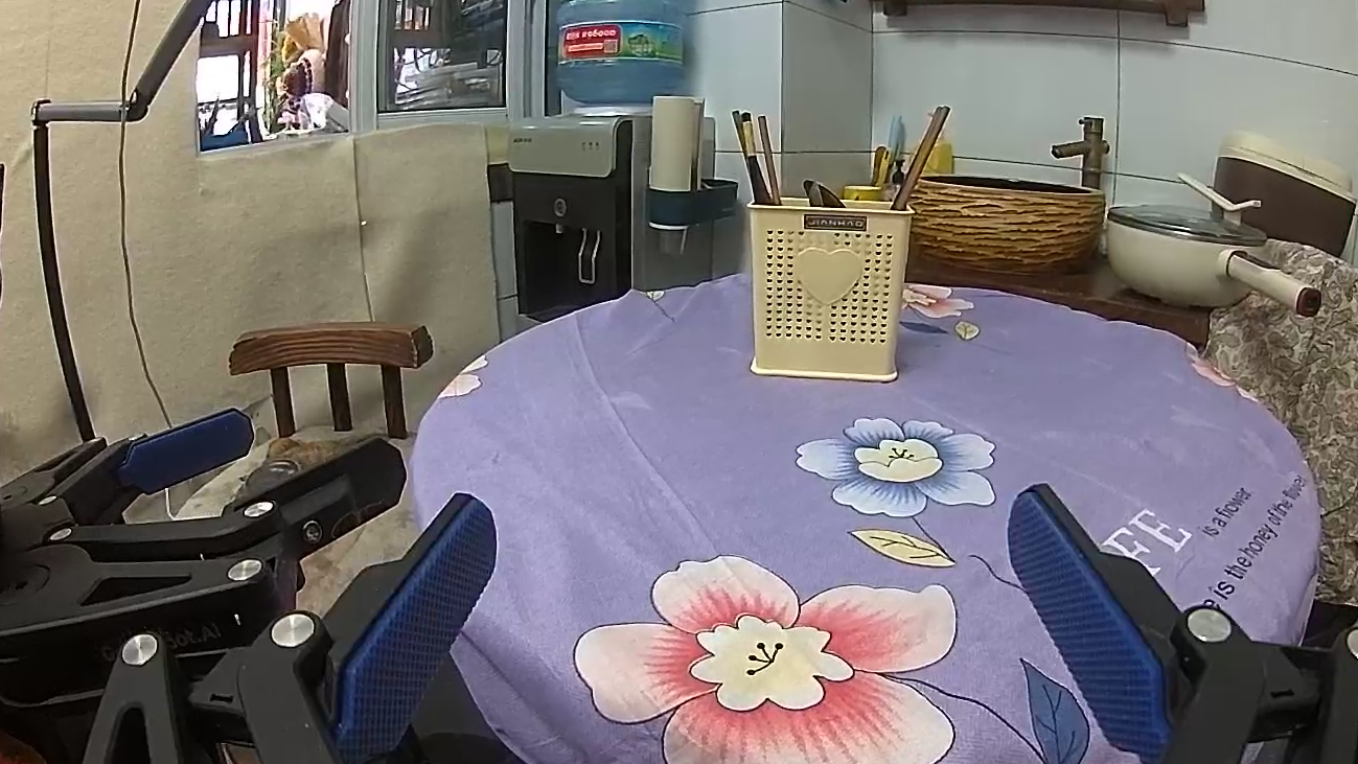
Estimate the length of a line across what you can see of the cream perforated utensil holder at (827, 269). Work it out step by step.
Actual span ≈ 13.0 cm
Edge pixels: (754, 286), (901, 293)
Span in pixels = √((901 − 754)² + (293 − 286)²) = 147 px
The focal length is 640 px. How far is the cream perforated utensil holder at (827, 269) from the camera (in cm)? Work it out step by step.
Depth = focal length × actual span ÷ span in pixels = 640 × 13.0 ÷ 147 = 56.6 cm
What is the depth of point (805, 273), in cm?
55.8
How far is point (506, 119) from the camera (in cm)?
127.5
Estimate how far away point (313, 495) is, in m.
0.115
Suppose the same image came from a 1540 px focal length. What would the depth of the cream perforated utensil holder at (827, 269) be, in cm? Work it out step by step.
Depth = focal length × actual span ÷ span in pixels = 1540 × 13.0 ÷ 147 = 136.2 cm
